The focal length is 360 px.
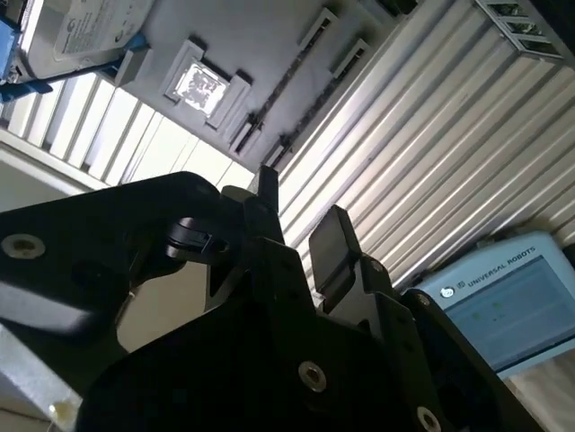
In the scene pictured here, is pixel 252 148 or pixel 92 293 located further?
pixel 252 148

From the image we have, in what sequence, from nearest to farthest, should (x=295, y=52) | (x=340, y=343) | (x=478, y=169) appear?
(x=340, y=343)
(x=295, y=52)
(x=478, y=169)

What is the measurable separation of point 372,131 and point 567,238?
0.279m

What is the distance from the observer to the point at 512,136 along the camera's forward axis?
35.3 cm

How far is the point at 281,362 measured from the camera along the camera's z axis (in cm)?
6.3

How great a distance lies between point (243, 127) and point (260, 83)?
42mm

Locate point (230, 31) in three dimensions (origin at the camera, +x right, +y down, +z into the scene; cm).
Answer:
(-4.7, -15.3, 29.6)

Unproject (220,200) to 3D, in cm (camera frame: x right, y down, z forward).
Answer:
(-2.0, -0.5, 10.7)

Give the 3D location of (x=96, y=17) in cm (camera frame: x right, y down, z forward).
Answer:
(-11.5, -11.9, 21.2)

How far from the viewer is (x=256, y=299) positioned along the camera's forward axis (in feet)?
0.267

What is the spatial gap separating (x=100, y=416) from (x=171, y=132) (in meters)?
0.329

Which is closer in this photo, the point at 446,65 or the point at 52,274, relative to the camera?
the point at 52,274

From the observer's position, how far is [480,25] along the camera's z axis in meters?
0.301

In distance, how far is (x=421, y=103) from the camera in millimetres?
335

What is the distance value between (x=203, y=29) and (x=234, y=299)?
0.918 ft

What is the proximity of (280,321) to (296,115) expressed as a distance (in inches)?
11.22

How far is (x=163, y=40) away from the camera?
298 mm

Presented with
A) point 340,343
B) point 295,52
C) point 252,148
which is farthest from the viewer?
point 252,148

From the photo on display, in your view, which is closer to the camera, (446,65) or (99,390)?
(99,390)

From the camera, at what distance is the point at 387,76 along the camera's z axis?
1.056ft

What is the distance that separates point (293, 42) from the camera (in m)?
0.300

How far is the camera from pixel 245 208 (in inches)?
4.39

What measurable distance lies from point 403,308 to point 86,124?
1.162 ft
